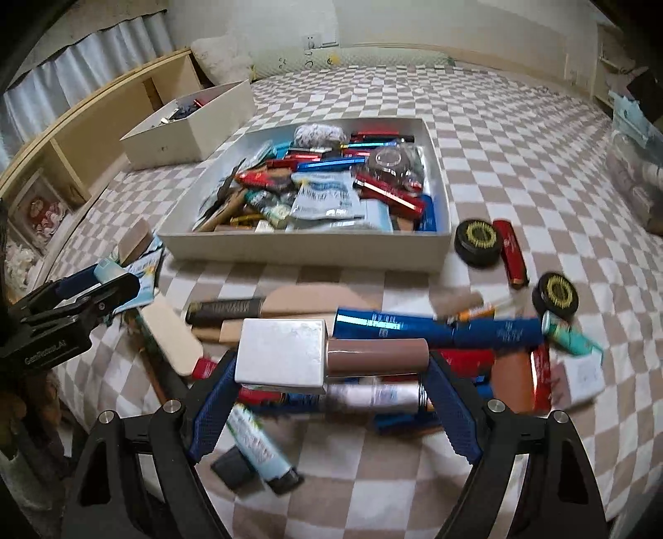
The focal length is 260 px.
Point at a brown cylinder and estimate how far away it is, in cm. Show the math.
Location: (388, 356)
Endpoints: (377, 339), (377, 375)
Span in pixels = 375 - 339 = 36 px
Physical span ≈ 1.5 cm
Depth = focal length × physical span / span in pixels = 260 × 1.5 / 36 = 10.8 cm
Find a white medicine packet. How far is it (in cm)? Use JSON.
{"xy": [325, 195], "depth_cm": 24.3}
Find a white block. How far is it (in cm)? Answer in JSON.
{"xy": [279, 354], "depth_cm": 10.1}
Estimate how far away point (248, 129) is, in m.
0.520
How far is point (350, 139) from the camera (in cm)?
36.2
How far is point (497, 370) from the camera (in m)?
0.146
